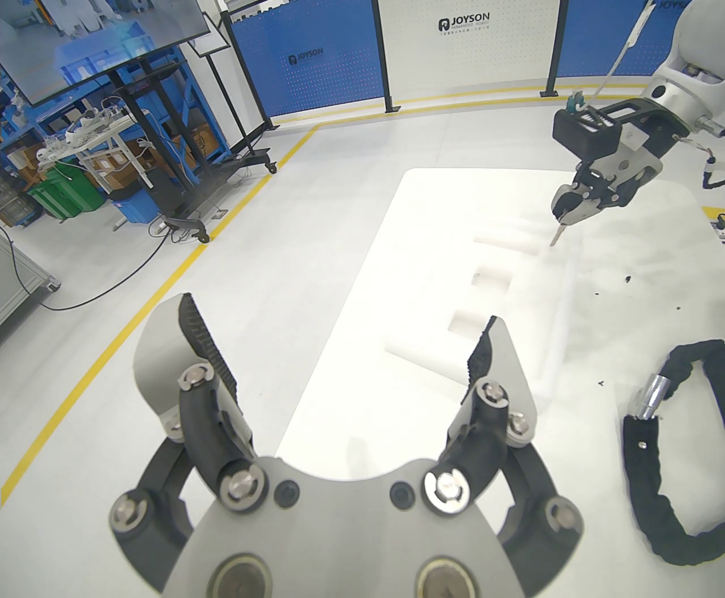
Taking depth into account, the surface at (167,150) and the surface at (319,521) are 263 centimeters apart.
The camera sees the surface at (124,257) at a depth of 207 centimeters.
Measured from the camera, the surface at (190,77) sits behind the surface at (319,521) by 223 centimeters.
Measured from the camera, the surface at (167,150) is 196 centimeters away.
